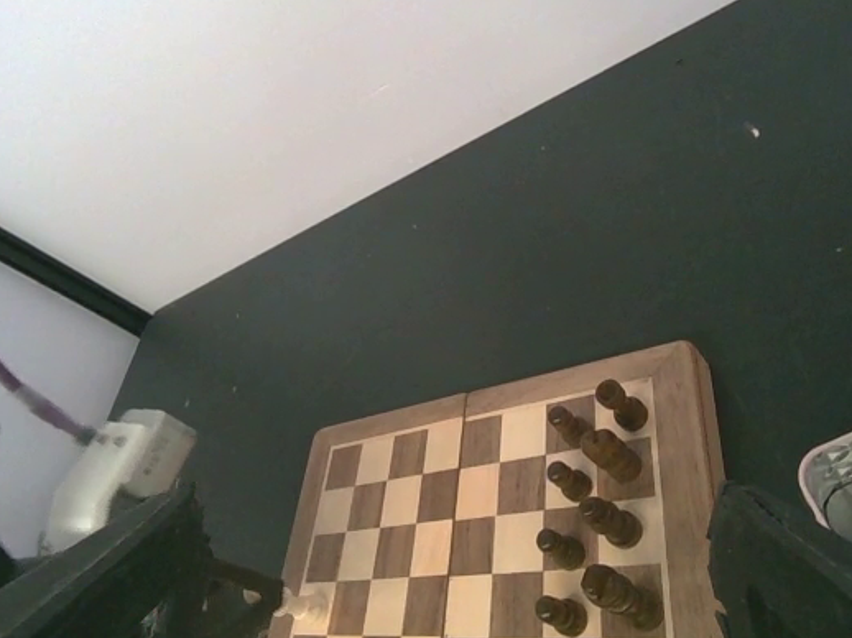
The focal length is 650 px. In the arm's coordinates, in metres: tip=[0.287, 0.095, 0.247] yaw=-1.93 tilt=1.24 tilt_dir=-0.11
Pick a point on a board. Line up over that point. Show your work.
Board: pixel (430, 499)
Spot straight below the gripper: below the image
Offset right in the image ≈ -0.172 m
Offset up in the image ≈ 0.123 m
Image right, in the arm's axes = (cos(yaw), sin(yaw)) = (cos(-1.93), sin(-1.93)) = (-0.352, -0.936)
Image up, in the arm's axes = (-sin(yaw), cos(yaw)) = (0.936, -0.352)
Move = offset right · image right + offset up · image up = -0.172 · (-0.352, -0.936) + 0.123 · (0.936, -0.352) = (0.176, 0.118) m
New position = tip + move = (0.287, 0.095) + (0.176, 0.118) = (0.463, 0.213) m
Distance to move = √(0.176² + 0.118²) = 0.212 m
Already lined up (within 0.02 m)? 0.212 ≥ 0.02, so no
